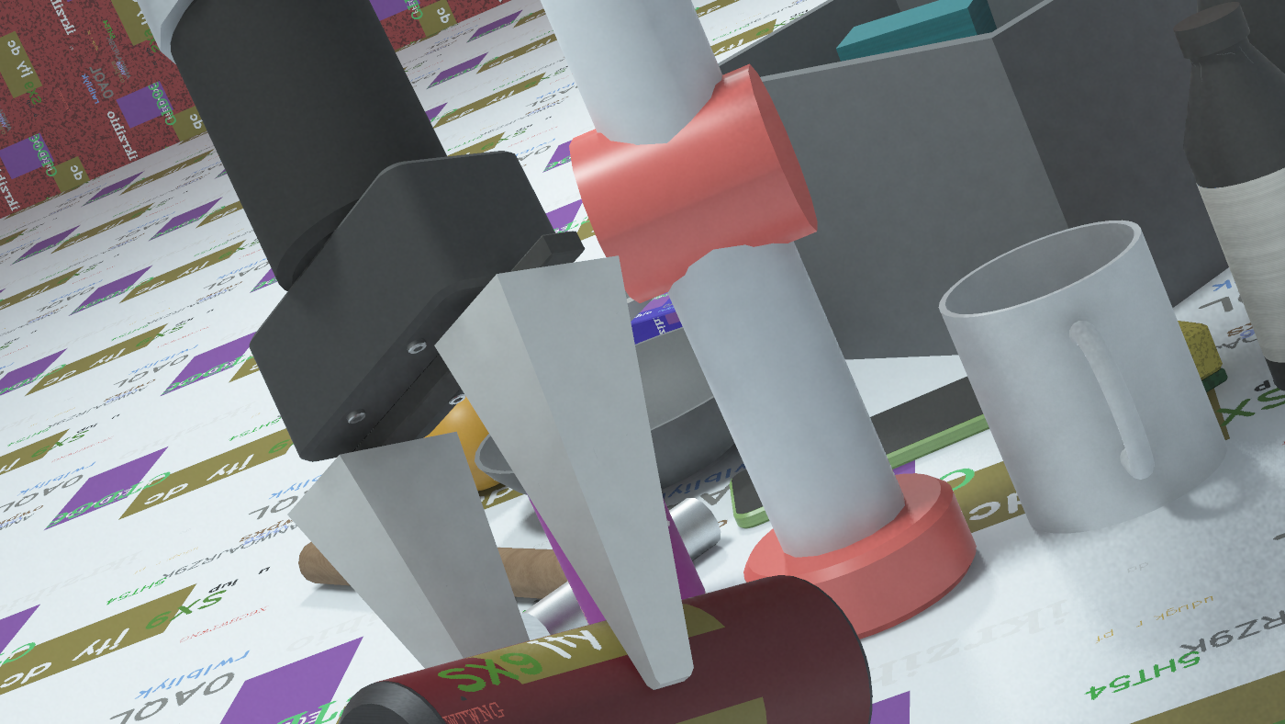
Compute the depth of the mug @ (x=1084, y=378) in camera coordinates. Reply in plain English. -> Its depth is about 43.6 inches.
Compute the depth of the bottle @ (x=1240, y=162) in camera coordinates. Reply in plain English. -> Its depth is about 45.0 inches.
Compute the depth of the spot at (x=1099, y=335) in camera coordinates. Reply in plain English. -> Its depth is about 42.6 inches.
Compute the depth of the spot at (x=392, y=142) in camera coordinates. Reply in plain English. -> Its depth is about 26.5 inches.
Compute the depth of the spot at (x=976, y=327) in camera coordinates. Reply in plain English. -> Its depth is about 44.1 inches.
